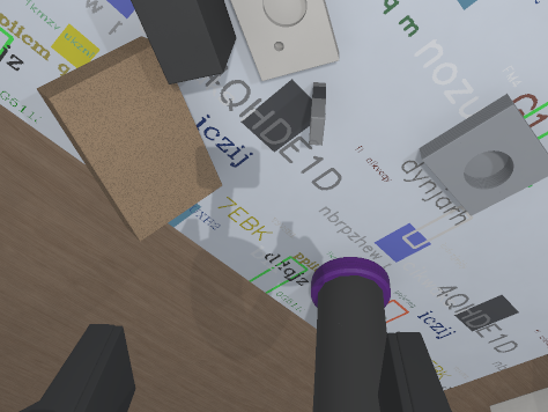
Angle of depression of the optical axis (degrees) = 49
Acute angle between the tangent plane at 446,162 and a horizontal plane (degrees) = 0
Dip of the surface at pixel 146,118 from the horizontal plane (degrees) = 43
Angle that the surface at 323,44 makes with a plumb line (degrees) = 90
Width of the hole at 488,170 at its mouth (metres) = 0.04
